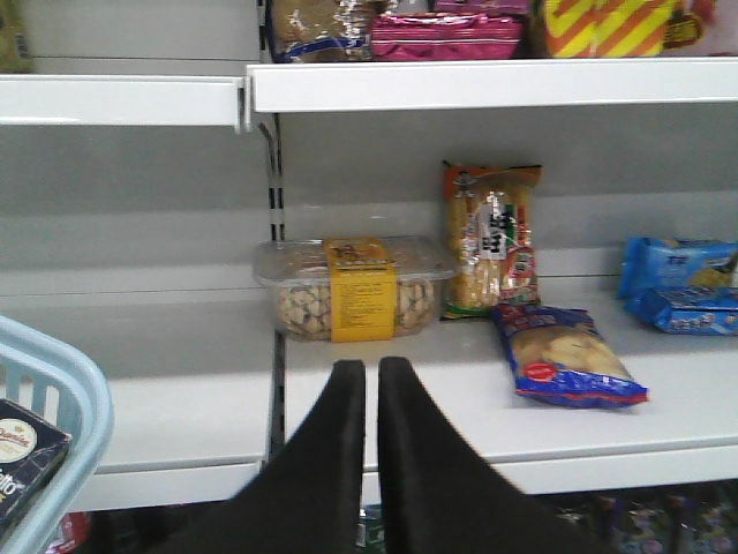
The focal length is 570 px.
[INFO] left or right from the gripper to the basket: left
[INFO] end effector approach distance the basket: 18 cm
